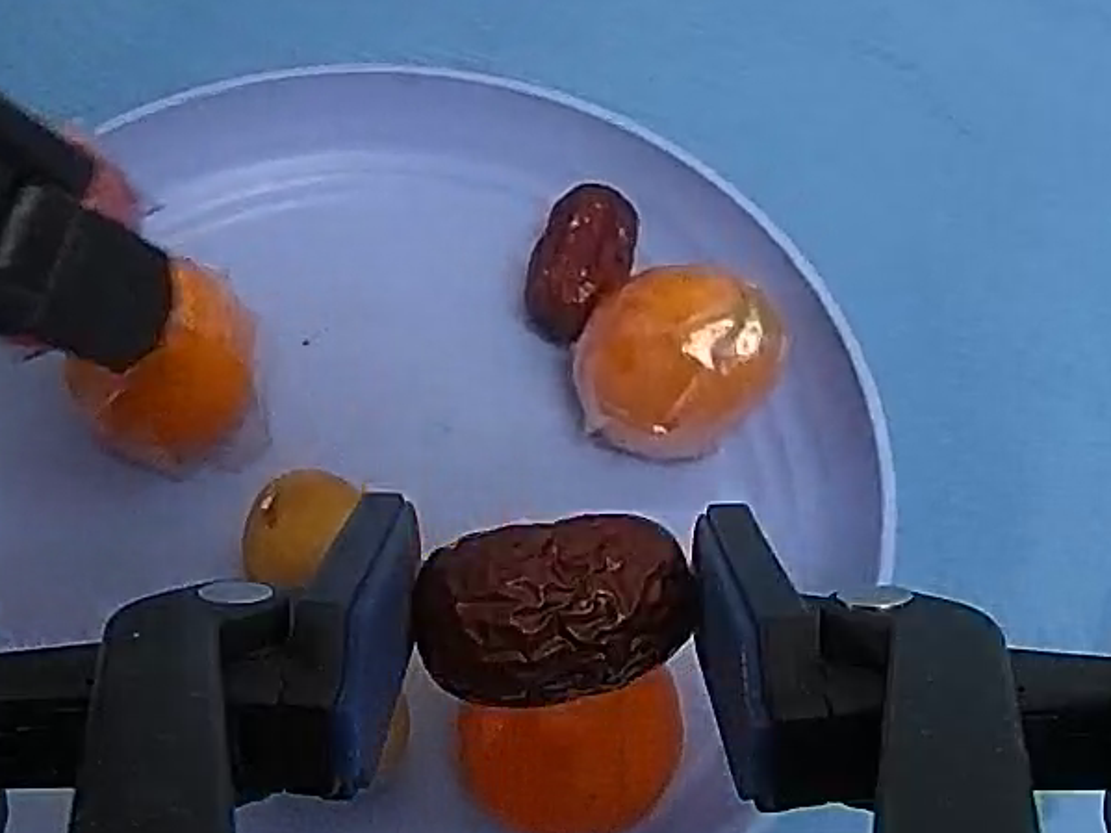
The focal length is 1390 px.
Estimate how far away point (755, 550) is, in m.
0.12
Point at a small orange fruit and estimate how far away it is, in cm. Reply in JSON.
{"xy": [585, 768], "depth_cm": 19.9}
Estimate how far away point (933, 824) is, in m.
0.07
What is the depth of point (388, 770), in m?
0.22
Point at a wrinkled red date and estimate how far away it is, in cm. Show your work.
Location: (585, 249)
Endpoints: (548, 337), (613, 189)
Size in the image = √((613 − 548)² + (337 − 189)²) = 162 px
True size ≈ 3.3 cm
Distance = focal length × true size ÷ size in the image = 1390 × 3.3 ÷ 162 = 28.3 cm
